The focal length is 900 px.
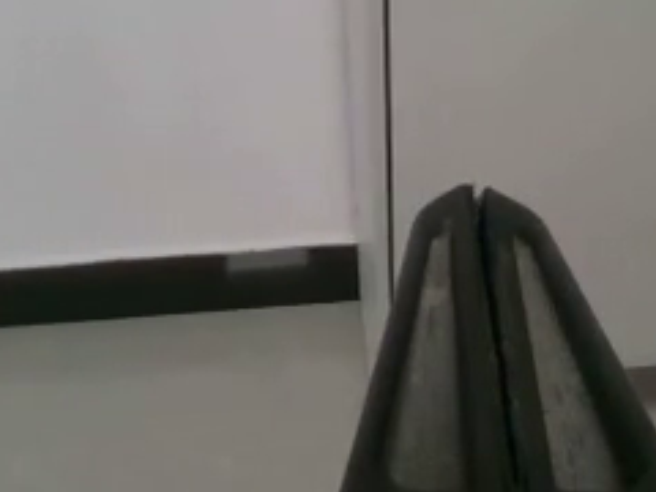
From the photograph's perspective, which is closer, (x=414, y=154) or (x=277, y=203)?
(x=414, y=154)

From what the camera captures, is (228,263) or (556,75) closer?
(556,75)

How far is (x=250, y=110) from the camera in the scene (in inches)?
27.80

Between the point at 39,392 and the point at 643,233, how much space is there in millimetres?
498

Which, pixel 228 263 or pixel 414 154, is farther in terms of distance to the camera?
pixel 228 263

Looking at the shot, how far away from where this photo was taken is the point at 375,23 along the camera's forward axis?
43.4 centimetres

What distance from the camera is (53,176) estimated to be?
727 mm

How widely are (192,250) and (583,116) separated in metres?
0.398

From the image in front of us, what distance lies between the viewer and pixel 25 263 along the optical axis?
2.512 ft

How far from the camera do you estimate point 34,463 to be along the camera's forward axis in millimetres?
699

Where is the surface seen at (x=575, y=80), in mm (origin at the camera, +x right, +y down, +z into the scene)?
(129, -87, 456)

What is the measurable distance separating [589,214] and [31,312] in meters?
0.496

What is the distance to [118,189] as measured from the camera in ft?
2.415

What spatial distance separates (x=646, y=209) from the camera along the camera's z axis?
51.0cm

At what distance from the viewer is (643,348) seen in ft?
1.905

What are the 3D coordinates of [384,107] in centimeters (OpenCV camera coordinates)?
(2.9, -7.1, 45.9)

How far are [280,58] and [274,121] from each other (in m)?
0.053

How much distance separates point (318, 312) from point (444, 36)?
15.53 inches

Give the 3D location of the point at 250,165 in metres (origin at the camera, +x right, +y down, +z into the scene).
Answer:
(-0.063, -0.066, 0.733)

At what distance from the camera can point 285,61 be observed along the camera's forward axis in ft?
2.248

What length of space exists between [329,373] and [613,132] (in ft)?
1.152
